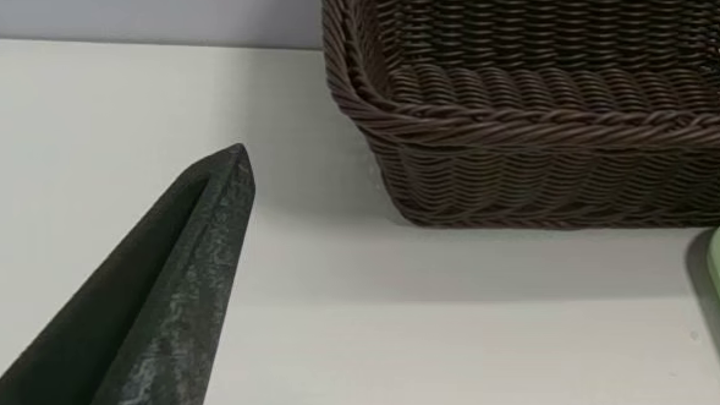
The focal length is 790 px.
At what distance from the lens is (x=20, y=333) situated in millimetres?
369

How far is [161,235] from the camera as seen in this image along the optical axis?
103 millimetres

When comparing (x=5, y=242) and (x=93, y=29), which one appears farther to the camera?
(x=93, y=29)

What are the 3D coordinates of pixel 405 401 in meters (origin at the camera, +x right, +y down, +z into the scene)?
(0.021, 0.086, 0.341)

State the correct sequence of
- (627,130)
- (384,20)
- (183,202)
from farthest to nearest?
(384,20)
(627,130)
(183,202)

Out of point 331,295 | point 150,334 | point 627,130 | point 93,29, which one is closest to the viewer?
point 150,334

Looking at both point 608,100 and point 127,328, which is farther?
point 608,100

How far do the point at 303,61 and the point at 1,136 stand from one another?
17.7 centimetres

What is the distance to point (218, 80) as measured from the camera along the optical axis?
50.3 centimetres

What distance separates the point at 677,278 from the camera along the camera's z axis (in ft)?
1.28

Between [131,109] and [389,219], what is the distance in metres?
0.17

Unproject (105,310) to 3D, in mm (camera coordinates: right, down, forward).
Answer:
(-27, 12, 91)

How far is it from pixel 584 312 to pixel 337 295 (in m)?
0.12

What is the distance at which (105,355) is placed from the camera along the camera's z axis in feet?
0.28

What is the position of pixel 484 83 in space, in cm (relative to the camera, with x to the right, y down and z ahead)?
(7.9, -7.4, 48.9)

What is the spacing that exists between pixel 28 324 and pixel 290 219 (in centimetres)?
12.7

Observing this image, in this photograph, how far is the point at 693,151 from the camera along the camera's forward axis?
13.06 inches

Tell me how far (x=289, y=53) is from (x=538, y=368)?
276 millimetres

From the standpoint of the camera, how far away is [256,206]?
16.73 inches

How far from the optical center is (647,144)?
323mm

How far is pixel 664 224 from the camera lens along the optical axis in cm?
41.2

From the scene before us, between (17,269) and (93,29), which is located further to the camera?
(93,29)

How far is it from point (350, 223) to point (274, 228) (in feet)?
0.13
